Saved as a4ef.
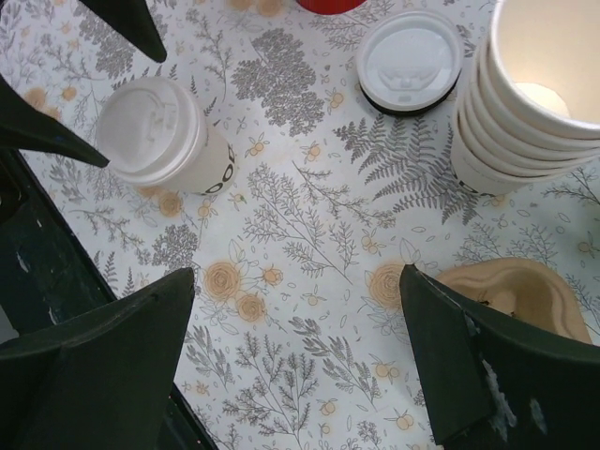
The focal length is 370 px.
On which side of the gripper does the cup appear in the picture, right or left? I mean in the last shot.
Left.
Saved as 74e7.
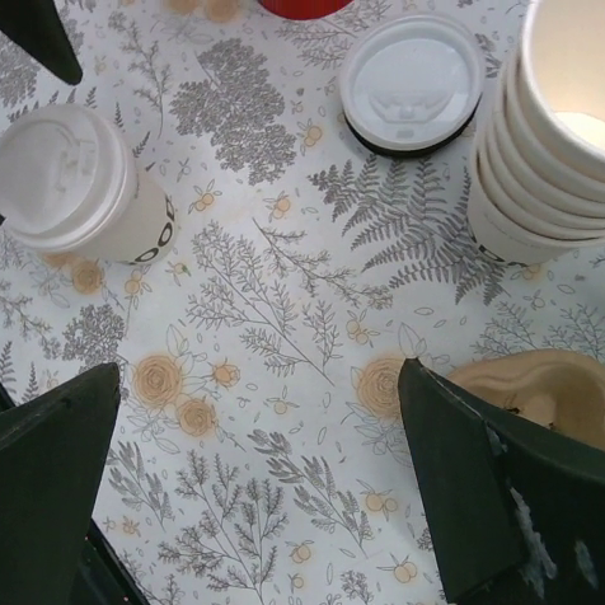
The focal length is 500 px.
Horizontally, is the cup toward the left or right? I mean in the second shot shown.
Left.
